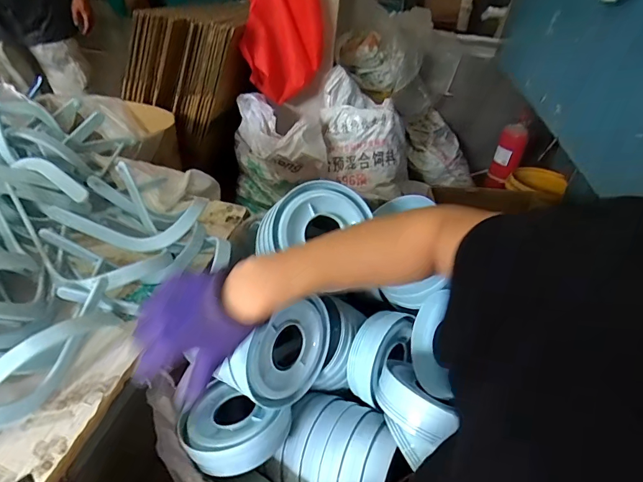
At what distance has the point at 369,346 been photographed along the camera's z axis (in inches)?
25.22

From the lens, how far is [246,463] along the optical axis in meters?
0.53

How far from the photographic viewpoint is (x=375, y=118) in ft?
4.86

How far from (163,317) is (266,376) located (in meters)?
0.19

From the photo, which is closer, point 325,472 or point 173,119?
point 325,472

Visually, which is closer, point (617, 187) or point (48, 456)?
point (48, 456)

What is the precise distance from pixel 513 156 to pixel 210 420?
1831mm

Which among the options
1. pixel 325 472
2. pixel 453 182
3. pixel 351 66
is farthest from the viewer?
pixel 453 182

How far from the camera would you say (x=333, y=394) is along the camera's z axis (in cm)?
64.6

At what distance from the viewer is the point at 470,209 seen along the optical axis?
0.39 m

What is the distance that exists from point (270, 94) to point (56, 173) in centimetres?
104.8

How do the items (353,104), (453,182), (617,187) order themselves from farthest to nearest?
(453,182), (353,104), (617,187)

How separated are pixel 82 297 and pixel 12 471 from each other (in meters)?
0.19

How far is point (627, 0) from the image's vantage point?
0.75 m

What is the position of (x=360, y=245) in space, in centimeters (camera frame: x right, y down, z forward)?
(3.9, 0.5, 39.2)

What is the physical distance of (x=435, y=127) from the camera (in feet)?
6.59

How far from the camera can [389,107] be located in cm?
148.5

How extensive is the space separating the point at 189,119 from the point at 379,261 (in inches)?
49.68

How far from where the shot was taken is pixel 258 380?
1.657 ft

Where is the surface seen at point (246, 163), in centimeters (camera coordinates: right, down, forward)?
(-29.6, -30.8, 156.3)

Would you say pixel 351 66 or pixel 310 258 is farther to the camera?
pixel 351 66

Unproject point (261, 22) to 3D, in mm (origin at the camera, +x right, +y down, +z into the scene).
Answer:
(-204, -749, 1357)

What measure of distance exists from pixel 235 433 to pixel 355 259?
1.061 feet
